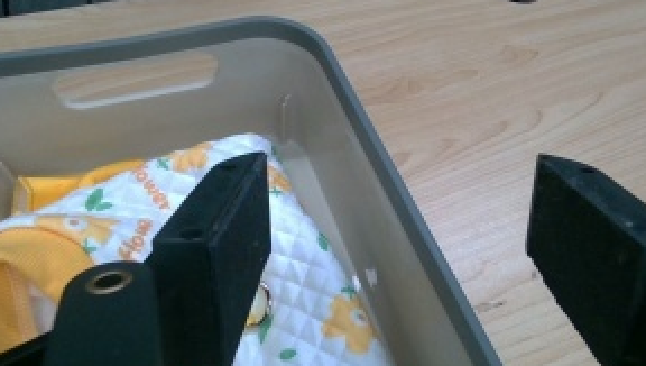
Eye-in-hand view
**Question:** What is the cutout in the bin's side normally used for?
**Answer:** It is a handle for gripping and carrying the bin.

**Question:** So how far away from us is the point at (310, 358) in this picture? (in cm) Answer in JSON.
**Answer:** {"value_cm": 21.3}

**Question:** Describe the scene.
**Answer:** A grayish-beige bin with a handle cutout sits on a light wood-grain surface. Inside it is a white quilted fabric item with orange flowers, green leaves and lettering, along with orange-yellow fabric parts. Two black gripper fingers are in the foreground, one over the bin and the other over the bare surface.

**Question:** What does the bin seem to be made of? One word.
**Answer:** Plastic

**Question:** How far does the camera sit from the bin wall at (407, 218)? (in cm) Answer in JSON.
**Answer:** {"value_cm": 19.5}

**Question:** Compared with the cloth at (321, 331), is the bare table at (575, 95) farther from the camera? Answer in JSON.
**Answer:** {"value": true}

